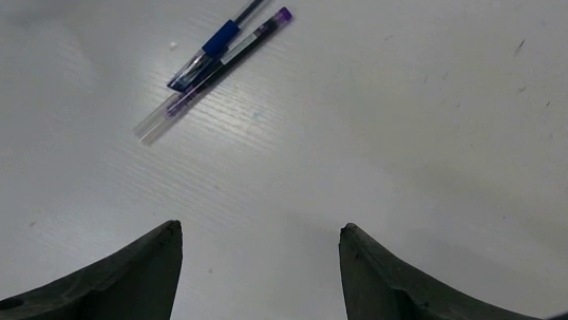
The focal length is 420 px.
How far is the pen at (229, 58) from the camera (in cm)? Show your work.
Actual size ~ 14.1 cm
Endpoints: (140, 138), (286, 9)
Apparent size = sqrt((286 - 140)**2 + (138 - 9)**2) = 195 px
Depth = focal length * actual size / apparent size = 420 * 14.1 / 195 = 30.4 cm
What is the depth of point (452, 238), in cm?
28.8
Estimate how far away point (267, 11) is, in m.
0.293
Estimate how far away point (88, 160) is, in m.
0.314
